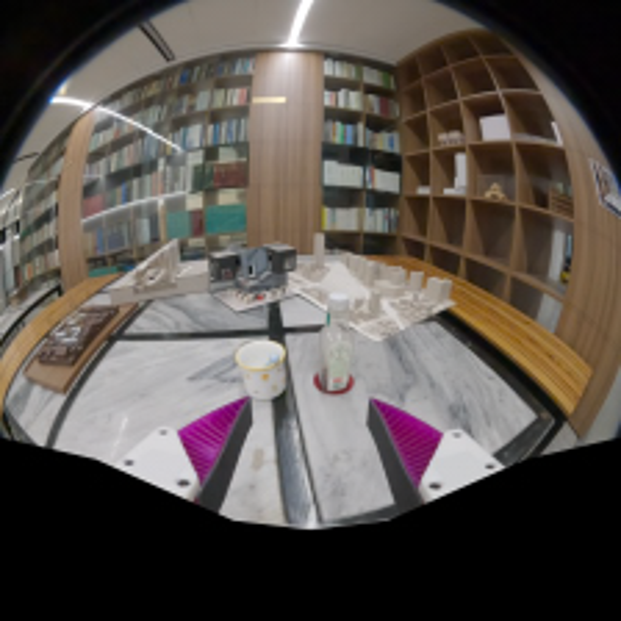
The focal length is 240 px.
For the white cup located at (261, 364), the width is 8.0 cm.
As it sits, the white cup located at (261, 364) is 9.7 cm tall.
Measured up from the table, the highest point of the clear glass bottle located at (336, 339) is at 20.9 cm.
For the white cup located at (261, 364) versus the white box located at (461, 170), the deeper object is the white box.
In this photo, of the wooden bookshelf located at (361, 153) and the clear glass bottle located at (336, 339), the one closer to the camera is the clear glass bottle.
